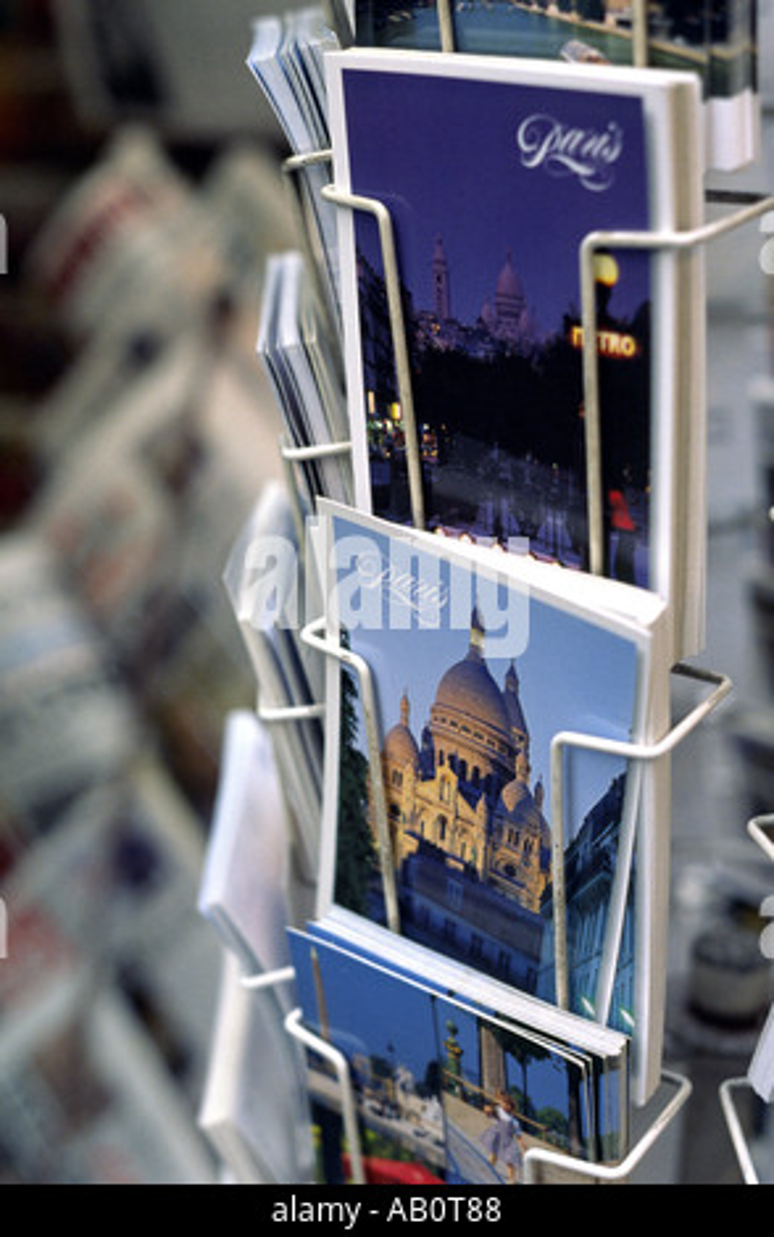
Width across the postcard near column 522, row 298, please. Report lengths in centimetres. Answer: The postcard near column 522, row 298: about 8.7cm.
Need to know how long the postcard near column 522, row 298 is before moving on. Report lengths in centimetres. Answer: 16.0cm.
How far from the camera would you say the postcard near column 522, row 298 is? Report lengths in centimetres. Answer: Around 50.1cm.
